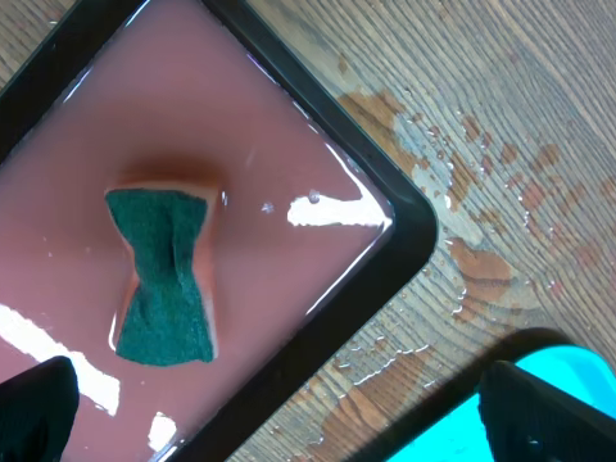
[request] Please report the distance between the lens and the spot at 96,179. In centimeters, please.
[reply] Approximately 20.1 cm.
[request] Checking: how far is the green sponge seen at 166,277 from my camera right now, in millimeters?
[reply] Approximately 194 mm.
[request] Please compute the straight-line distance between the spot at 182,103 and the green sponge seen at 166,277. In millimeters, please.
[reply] Approximately 85 mm.
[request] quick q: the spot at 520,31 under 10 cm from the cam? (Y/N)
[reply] N.
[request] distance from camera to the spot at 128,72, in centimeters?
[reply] Approximately 19.2 cm.
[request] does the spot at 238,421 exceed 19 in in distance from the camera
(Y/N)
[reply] N.
